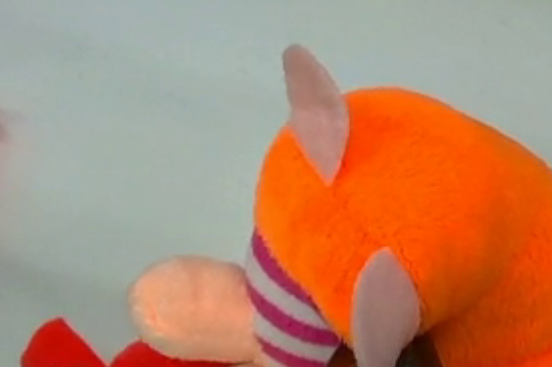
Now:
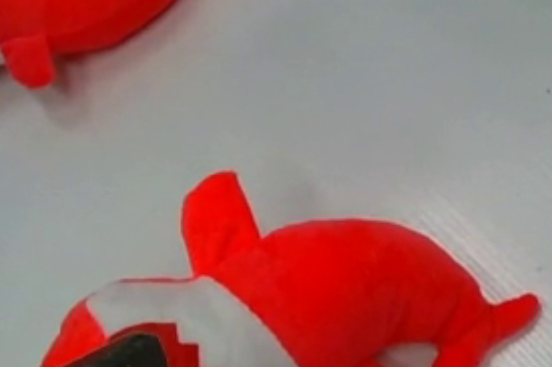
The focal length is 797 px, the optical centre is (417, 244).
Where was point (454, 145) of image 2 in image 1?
hidden
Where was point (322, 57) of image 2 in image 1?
[119, 182]
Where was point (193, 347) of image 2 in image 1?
out of view
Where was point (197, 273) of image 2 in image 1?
out of view
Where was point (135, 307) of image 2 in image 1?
out of view
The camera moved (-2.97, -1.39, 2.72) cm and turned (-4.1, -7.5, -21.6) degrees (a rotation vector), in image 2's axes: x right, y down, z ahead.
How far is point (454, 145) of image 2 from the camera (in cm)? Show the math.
Same point in image 1: hidden, so can't triangulate
Depth by eye ≈ 41.6 cm
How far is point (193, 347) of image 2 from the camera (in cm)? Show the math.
Same point in image 1: out of view, so can't triangulate
Depth by eye ≈ 29.8 cm
